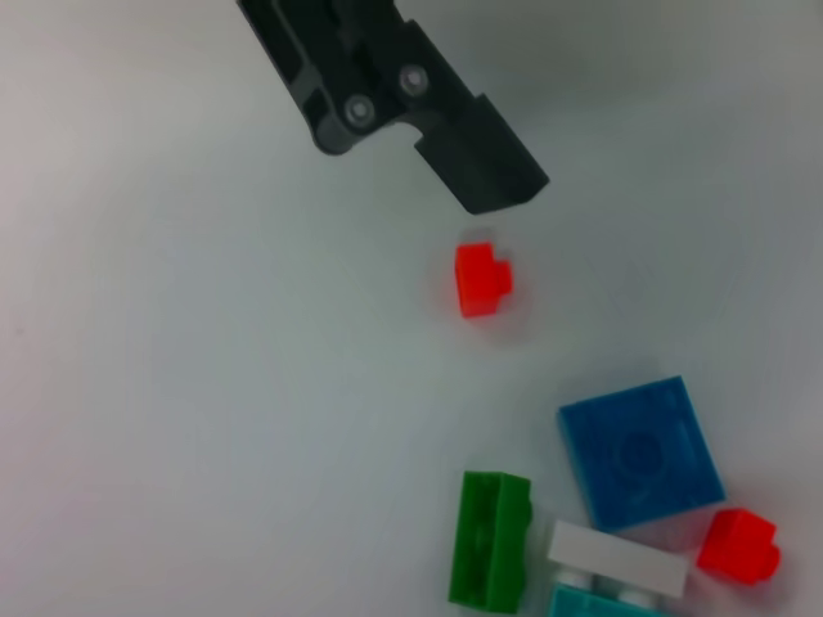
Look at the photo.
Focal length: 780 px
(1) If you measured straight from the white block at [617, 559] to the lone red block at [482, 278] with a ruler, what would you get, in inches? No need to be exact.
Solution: roughly 3 in
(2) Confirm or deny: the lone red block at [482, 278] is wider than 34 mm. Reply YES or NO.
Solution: NO
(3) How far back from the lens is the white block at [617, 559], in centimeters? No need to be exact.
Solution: roughly 18 cm
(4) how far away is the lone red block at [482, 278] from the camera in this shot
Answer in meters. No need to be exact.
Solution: roughly 0.20 m
